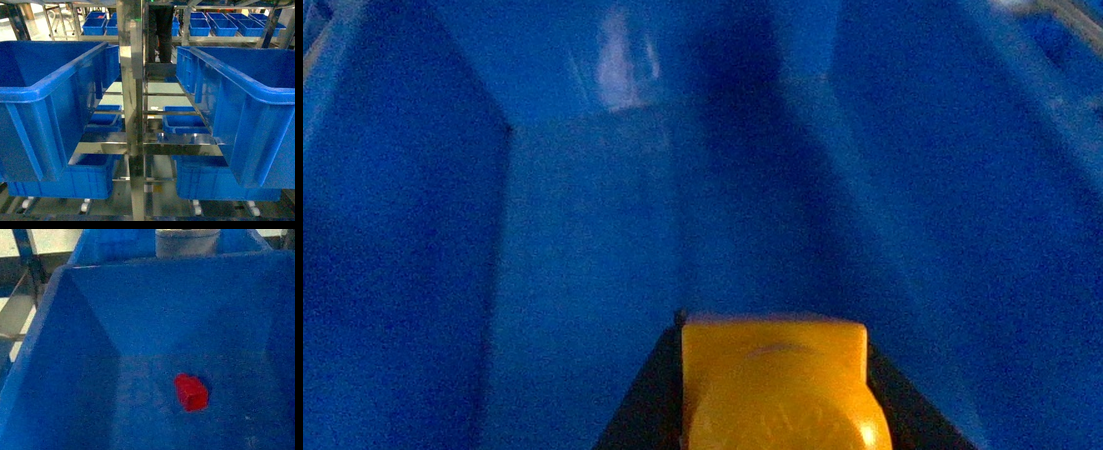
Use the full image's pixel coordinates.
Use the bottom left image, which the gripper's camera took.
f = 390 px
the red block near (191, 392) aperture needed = 4.6 cm.
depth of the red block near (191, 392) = 57.1 cm.
